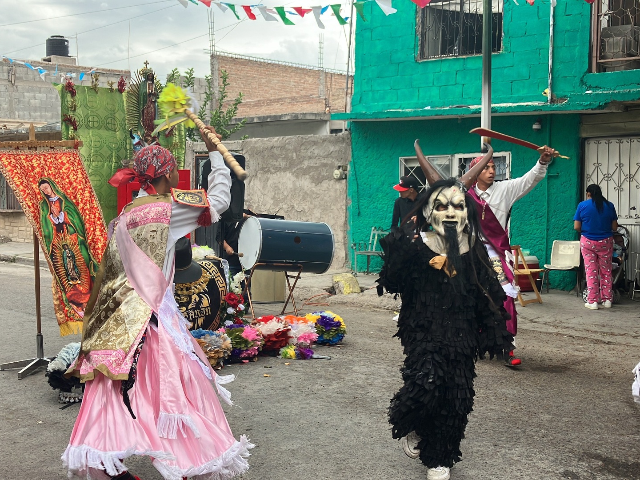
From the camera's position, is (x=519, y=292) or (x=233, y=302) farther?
(x=519, y=292)

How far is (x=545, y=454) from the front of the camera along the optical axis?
4.44 m

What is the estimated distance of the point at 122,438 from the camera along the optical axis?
11.2 ft

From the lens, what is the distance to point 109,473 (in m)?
3.33

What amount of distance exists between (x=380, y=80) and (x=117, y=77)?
17597 mm

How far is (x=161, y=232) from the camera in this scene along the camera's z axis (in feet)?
12.3

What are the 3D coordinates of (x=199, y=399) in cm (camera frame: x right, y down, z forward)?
(-63, 84, 366)

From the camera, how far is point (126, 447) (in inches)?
133

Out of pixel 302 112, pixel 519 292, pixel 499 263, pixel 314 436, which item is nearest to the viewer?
pixel 314 436

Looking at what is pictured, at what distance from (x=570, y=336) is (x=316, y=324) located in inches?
125

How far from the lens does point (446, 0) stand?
1229 centimetres

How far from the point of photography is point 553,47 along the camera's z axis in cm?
1103

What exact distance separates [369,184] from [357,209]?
21.6 inches

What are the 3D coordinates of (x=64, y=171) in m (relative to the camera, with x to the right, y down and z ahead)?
(-2.20, -0.59, 5.93)

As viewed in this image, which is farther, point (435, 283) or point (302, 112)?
point (302, 112)

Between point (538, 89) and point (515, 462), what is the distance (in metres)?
8.10

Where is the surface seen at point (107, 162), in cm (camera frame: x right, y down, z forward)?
(-217, -80, 708)

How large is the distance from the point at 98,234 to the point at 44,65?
24.8m

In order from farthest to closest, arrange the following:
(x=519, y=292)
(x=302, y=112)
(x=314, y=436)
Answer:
(x=302, y=112) > (x=519, y=292) > (x=314, y=436)

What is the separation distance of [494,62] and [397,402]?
8.86 m

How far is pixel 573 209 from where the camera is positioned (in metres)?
10.9

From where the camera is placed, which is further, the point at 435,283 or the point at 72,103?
the point at 72,103

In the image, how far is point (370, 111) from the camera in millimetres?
12820
